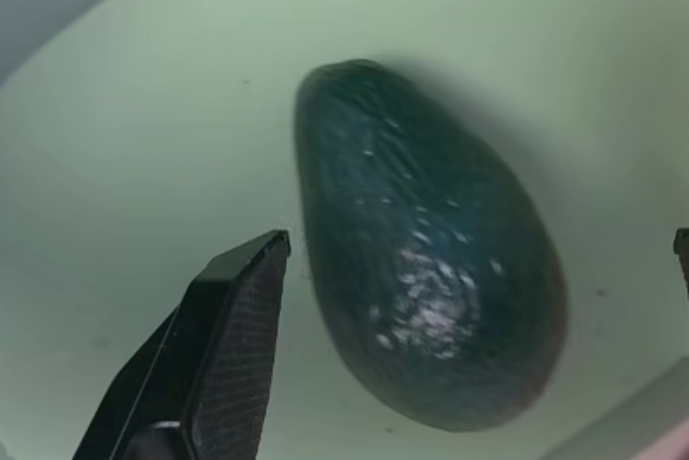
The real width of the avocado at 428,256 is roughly 5.5 cm.
